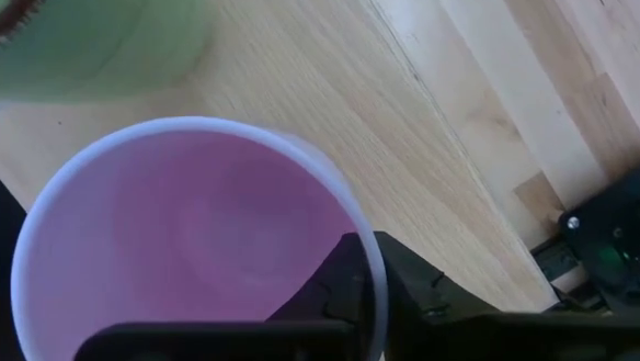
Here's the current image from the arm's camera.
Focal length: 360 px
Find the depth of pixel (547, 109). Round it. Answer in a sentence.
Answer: The distance between the lens and pixel (547, 109) is 30 centimeters.
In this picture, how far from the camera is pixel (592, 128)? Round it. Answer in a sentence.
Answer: The depth of pixel (592, 128) is 30 centimeters.
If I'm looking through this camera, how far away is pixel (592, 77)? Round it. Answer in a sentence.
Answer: In this image, the depth of pixel (592, 77) is roughly 30 centimeters.
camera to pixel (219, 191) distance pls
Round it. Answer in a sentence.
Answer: In camera coordinates, pixel (219, 191) has a depth of 15 centimeters.
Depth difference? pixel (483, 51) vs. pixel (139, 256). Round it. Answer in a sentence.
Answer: The extra depth of pixel (483, 51) over pixel (139, 256) is 17 centimeters.
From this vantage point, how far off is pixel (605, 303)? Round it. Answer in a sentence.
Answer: From the lens, pixel (605, 303) is about 30 centimeters away.
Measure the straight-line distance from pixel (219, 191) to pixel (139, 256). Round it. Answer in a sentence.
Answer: In the real scene, pixel (219, 191) and pixel (139, 256) are separated by 4 centimeters, point to point.
